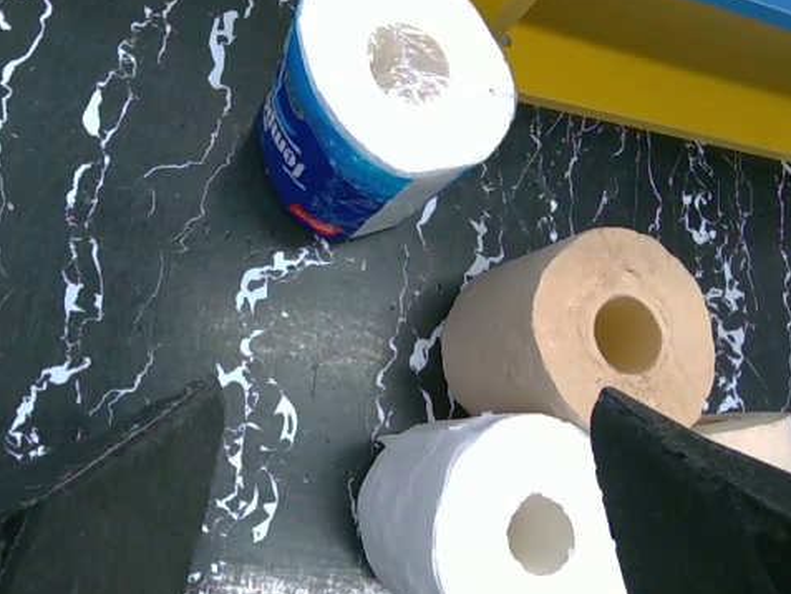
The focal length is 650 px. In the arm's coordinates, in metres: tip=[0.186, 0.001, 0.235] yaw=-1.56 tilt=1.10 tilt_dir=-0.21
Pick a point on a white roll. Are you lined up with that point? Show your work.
White roll: at (480, 510)
Spot straight below the gripper: (243, 418)
Offset right in the picture: about 0.087 m
Offset up in the picture: about -0.040 m
Picture right, in the arm's axes = (cos(yaw), sin(yaw)) = (cos(-1.56), sin(-1.56)) = (0.011, -1.000)
Picture up, in the arm's axes = (-sin(yaw), cos(yaw)) = (1.000, 0.011)
Move = offset right * picture right + offset up * picture up = 0.087 * (0.011, -1.000) + (-0.040) * (1.000, 0.011) = (-0.039, -0.087) m
Target = tip + move = (0.186, 0.001) + (-0.039, -0.087) = (0.147, -0.086) m
Length of the move = sqrt((-0.039)^2 + (-0.087)^2) = 0.095 m
Lined up (within 0.02 m)? 0.095 >= 0.02, so no
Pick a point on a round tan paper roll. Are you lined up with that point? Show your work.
Round tan paper roll: at (597, 311)
Spot straight below the gripper: (243, 418)
Offset right in the picture: about 0.160 m
Offset up in the picture: about 0.054 m
Picture right, in the arm's axes = (cos(yaw), sin(yaw)) = (cos(-1.56), sin(-1.56)) = (0.011, -1.000)
Picture up, in the arm's axes = (-sin(yaw), cos(yaw)) = (1.000, 0.011)
Move = offset right * picture right + offset up * picture up = 0.160 * (0.011, -1.000) + 0.054 * (1.000, 0.011) = (0.056, -0.159) m
Target = tip + move = (0.186, 0.001) + (0.056, -0.159) = (0.242, -0.158) m
Length of the move = sqrt(0.056^2 + (-0.159)^2) = 0.169 m
Lined up (within 0.02 m)? 0.169 >= 0.02, so no
